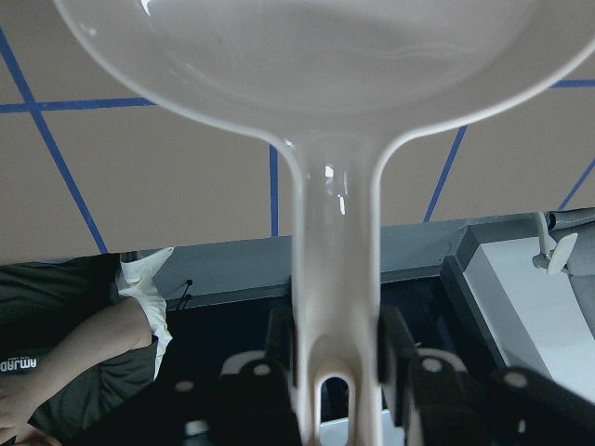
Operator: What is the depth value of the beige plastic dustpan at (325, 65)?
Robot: Approximately 20 centimetres.
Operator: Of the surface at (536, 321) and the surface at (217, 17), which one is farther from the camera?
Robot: The surface at (536, 321).
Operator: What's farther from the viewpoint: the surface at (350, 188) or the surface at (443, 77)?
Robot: The surface at (443, 77).
